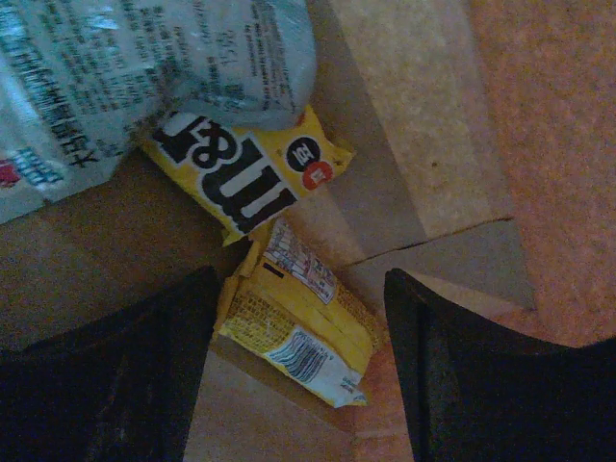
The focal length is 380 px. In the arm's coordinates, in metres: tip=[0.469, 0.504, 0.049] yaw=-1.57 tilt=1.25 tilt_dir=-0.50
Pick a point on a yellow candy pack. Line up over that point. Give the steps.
Yellow candy pack: pixel (297, 322)
Where the gripper would land: (286, 270)
Offset right in the image ≈ 0.008 m
Offset up in the image ≈ -0.022 m
Image right, in the arm's axes = (cos(yaw), sin(yaw)) = (cos(-1.57), sin(-1.57)) = (0.001, -1.000)
Image up, in the arm's axes = (-sin(yaw), cos(yaw)) = (1.000, 0.001)
Move = offset right × image right + offset up × image up = 0.008 × (0.001, -1.000) + (-0.022) × (1.000, 0.001) = (-0.022, -0.008) m
Target = tip + move = (0.469, 0.504) + (-0.022, -0.008) = (0.447, 0.496) m
Distance to move = √((-0.022)² + (-0.008)²) = 0.023 m
Lined up to begin with (within 0.02 m)? 0.023 ≥ 0.02, so no
